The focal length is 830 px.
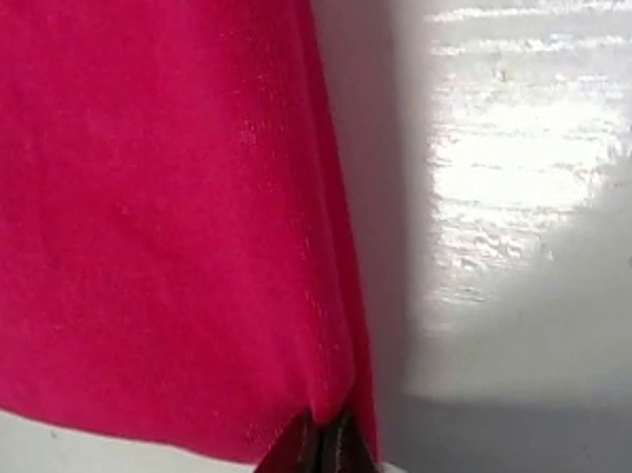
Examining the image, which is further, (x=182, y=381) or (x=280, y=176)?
(x=182, y=381)

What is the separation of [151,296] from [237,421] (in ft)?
0.095

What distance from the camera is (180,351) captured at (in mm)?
160

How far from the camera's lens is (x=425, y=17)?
113mm

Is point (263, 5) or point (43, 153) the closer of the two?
point (263, 5)

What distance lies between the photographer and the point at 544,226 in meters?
0.113

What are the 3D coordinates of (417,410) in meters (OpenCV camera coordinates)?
(0.017, 0.030, 0.138)

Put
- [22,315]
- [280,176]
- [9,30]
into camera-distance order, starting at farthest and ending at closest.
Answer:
[22,315] → [9,30] → [280,176]

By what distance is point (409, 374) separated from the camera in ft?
0.448

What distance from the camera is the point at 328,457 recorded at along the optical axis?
11.9 cm

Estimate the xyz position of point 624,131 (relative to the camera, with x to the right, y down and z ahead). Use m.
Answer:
(0.038, -0.013, 0.102)

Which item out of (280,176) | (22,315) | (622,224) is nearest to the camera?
(622,224)

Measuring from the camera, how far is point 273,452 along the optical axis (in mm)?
120

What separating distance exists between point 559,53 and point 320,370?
0.203 feet

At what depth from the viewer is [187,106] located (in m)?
0.135

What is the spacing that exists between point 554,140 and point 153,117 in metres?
0.067

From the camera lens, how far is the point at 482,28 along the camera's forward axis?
0.357 ft

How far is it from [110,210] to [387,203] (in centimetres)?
5.7

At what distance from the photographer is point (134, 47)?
138mm

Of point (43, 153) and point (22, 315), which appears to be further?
point (22, 315)

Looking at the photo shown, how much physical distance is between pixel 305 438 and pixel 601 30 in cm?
7.1

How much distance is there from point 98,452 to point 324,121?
0.403 feet

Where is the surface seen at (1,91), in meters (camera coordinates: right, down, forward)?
(-0.059, -0.027, 0.162)
